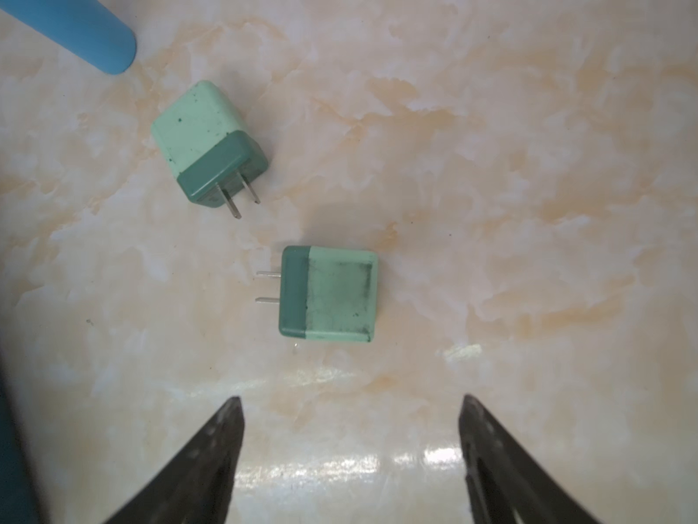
Depth estimate for point 650,332, please. In cm, please. Roughly is fine. Just the number.
=> 14
Report the depth value at point 367,331. In cm, please. Roughly is fine. Just the number.
=> 13
Depth of point 539,249 from the viewer, in cm? Roughly is fine. Just the number.
=> 15
Is point 447,101 at less than 30 cm from the camera? True or false?
=> True
Say whether point 46,499 is located less than 30 cm from the camera that shot this. True or false?
=> True
Distance of point 12,291 from the lens, in cm? Roughly is fine. Just the number.
=> 19
What's the camera's distance to point 279,406, in cm? Roughly is fine. Just the number.
=> 17
